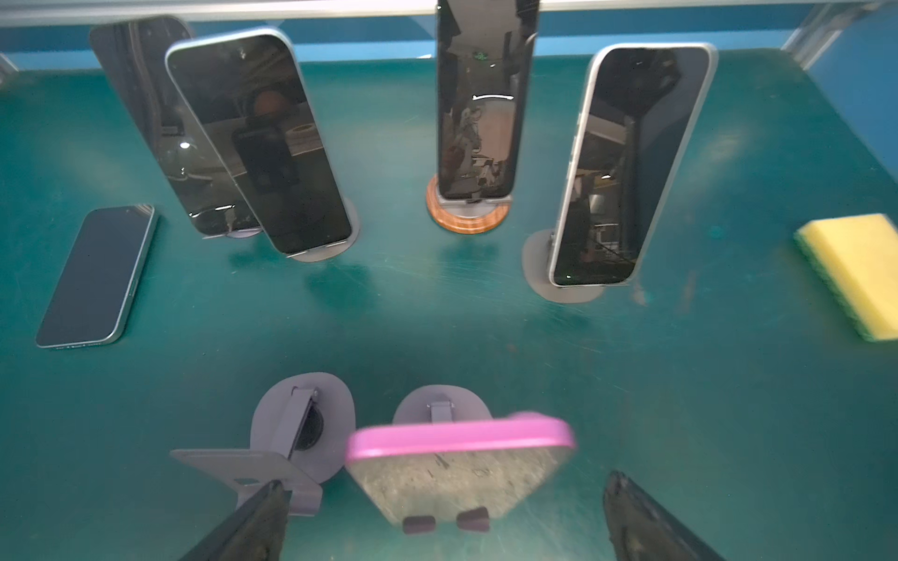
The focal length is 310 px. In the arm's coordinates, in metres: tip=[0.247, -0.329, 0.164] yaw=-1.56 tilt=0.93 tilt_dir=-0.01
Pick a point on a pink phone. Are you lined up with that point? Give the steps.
Pink phone: pixel (500, 460)
Where the gripper would land if lowered straight down: (433, 483)
Offset right in the picture: about 0.021 m
Offset up in the picture: about 0.008 m
Picture right, in the arm's axes = (cos(yaw), sin(yaw)) = (cos(-1.56), sin(-1.56)) = (0.011, -1.000)
Picture up, in the arm's axes = (-sin(yaw), cos(yaw)) = (1.000, 0.011)
Move = offset right * picture right + offset up * picture up = 0.021 * (0.011, -1.000) + 0.008 * (1.000, 0.011) = (0.008, -0.021) m
Target = tip + move = (0.247, -0.329) + (0.008, -0.021) = (0.255, -0.350) m
Length of the move = sqrt(0.008^2 + (-0.021)^2) = 0.022 m
Lined up (within 0.02 m)? 0.022 >= 0.02, so no
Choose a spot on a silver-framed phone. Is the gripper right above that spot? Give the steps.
Silver-framed phone: pixel (615, 131)
Where the gripper would land if lowered straight down: (433, 483)
Offset right in the picture: about 0.106 m
Offset up in the picture: about 0.173 m
Picture right, in the arm's axes = (cos(yaw), sin(yaw)) = (cos(-1.56), sin(-1.56)) = (0.011, -1.000)
Picture up, in the arm's axes = (-sin(yaw), cos(yaw)) = (1.000, 0.011)
Move = offset right * picture right + offset up * picture up = 0.106 * (0.011, -1.000) + 0.173 * (1.000, 0.011) = (0.174, -0.104) m
Target = tip + move = (0.247, -0.329) + (0.174, -0.104) = (0.421, -0.433) m
Length of the move = sqrt(0.174^2 + (-0.104)^2) = 0.203 m
Lined up (within 0.02 m)? 0.203 >= 0.02, so no
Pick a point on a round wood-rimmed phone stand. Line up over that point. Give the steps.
Round wood-rimmed phone stand: pixel (466, 219)
Where the gripper would land if lowered straight down: (433, 483)
Offset right in the picture: about 0.032 m
Offset up in the picture: about 0.221 m
Picture right, in the arm's axes = (cos(yaw), sin(yaw)) = (cos(-1.56), sin(-1.56)) = (0.011, -1.000)
Picture up, in the arm's axes = (-sin(yaw), cos(yaw)) = (1.000, 0.011)
Move = offset right * picture right + offset up * picture up = 0.032 * (0.011, -1.000) + 0.221 * (1.000, 0.011) = (0.221, -0.030) m
Target = tip + move = (0.247, -0.329) + (0.221, -0.030) = (0.468, -0.359) m
Length of the move = sqrt(0.221^2 + (-0.030)^2) = 0.223 m
Already lined up (within 0.02 m)? 0.223 >= 0.02, so no
